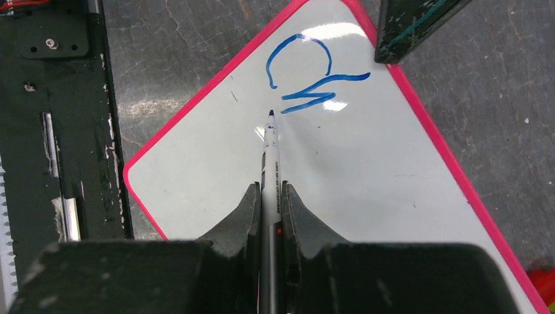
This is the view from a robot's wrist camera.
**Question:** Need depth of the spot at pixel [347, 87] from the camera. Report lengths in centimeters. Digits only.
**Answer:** 16.6

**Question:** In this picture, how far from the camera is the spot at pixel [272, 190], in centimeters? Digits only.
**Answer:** 13.5

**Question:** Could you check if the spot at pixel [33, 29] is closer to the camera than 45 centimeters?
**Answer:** yes

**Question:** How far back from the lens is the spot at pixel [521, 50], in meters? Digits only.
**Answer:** 0.407

